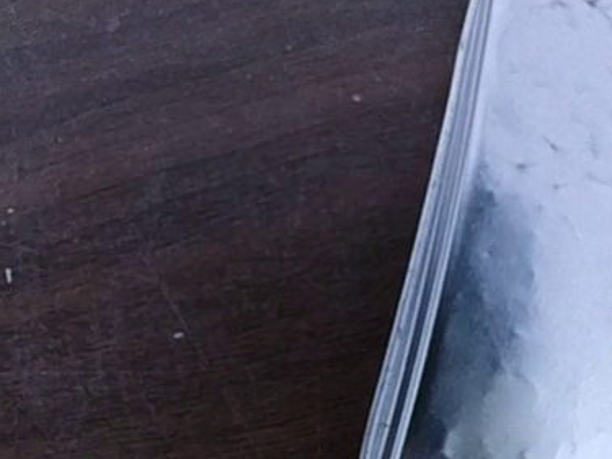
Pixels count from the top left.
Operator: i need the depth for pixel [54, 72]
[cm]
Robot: That's 10.8 centimetres.
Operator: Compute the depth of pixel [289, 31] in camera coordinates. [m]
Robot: Its depth is about 0.109 metres.
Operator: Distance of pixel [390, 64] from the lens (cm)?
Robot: The camera is 10.8 centimetres from pixel [390, 64].
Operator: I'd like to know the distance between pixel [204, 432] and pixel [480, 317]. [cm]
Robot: The distance is about 5.4 centimetres.
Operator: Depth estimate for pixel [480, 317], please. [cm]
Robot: I'd estimate 9.7 centimetres.
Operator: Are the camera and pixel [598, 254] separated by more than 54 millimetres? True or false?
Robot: True.
